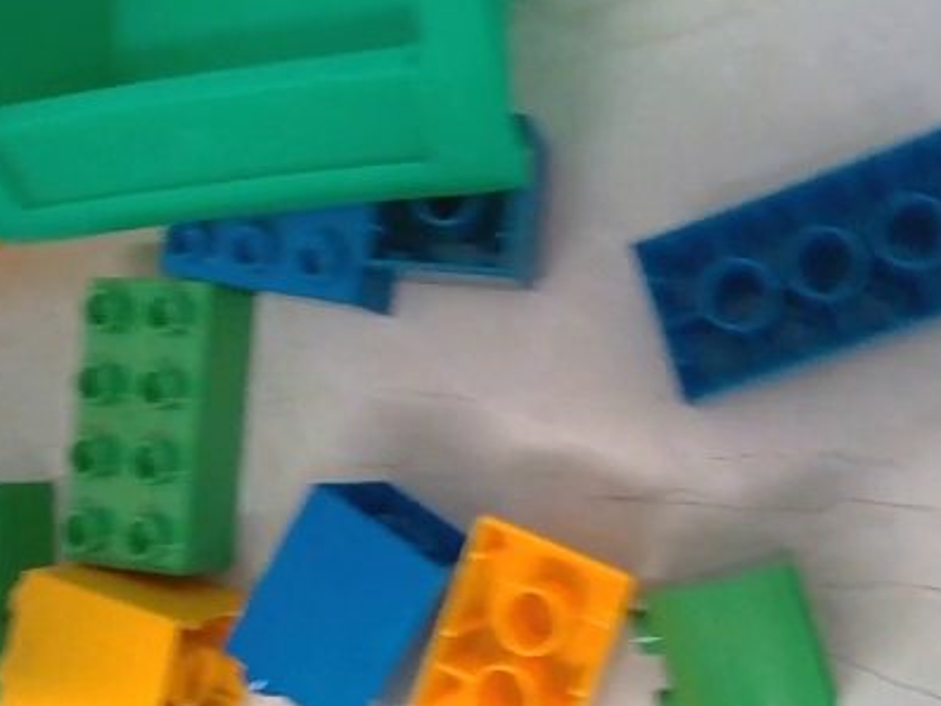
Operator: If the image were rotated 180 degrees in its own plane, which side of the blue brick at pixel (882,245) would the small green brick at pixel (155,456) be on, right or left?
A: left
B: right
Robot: B: right
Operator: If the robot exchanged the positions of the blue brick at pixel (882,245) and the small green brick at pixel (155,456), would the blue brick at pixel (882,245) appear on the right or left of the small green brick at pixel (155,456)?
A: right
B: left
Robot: B: left
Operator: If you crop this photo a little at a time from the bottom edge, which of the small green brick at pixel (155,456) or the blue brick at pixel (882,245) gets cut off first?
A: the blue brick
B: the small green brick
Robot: B: the small green brick
